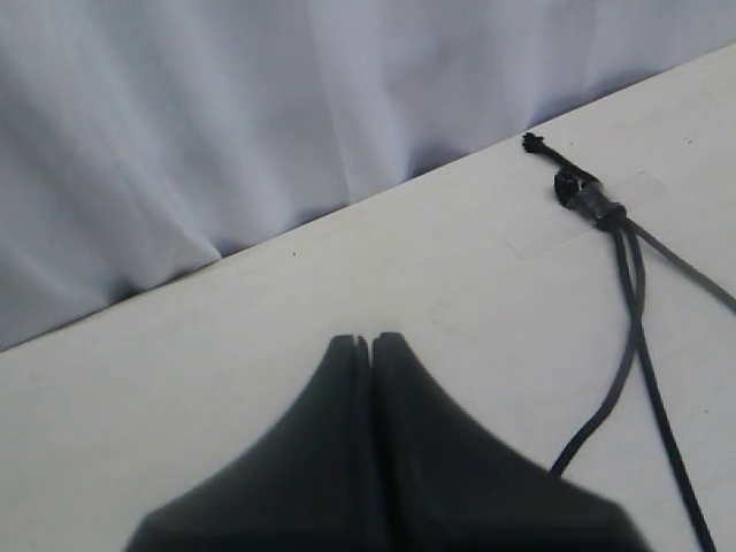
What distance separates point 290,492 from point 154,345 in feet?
1.486

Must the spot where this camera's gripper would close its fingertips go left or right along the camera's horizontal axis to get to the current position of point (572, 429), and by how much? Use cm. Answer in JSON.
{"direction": "right", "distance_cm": 13.4}

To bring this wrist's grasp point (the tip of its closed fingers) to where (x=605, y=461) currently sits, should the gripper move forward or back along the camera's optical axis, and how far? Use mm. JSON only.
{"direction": "forward", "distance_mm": 241}

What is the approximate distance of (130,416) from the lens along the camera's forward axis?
440 mm

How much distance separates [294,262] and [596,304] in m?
0.252

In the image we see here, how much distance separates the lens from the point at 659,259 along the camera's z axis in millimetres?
444

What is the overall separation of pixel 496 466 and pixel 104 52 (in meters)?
0.375

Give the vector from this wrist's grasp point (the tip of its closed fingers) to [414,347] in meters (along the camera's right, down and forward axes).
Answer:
(0.036, 0.043, 0.314)

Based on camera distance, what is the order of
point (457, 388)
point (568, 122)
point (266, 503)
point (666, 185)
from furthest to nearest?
point (568, 122) → point (666, 185) → point (457, 388) → point (266, 503)

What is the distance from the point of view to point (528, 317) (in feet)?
1.420

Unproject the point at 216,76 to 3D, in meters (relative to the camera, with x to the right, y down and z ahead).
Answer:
(-0.105, -0.123, 0.402)

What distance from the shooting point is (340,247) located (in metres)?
0.509

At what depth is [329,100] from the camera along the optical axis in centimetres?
45.1

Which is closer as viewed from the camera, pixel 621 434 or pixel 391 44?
pixel 621 434

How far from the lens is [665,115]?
54.1cm

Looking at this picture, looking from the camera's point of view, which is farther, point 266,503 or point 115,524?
point 115,524

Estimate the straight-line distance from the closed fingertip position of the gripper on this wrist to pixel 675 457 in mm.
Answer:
318

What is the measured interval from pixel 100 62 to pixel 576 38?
397 millimetres

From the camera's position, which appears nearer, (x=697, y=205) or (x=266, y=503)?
(x=266, y=503)

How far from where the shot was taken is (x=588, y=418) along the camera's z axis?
0.379 metres

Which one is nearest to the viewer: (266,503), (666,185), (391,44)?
(266,503)

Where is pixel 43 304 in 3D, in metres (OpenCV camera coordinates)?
(-0.267, 0.044, 0.473)

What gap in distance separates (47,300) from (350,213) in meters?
0.267

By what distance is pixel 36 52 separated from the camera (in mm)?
328

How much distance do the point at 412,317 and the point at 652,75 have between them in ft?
1.227

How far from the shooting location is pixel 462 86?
501 mm

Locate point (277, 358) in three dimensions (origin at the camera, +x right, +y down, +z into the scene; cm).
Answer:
(-7.0, 8.6, 44.9)
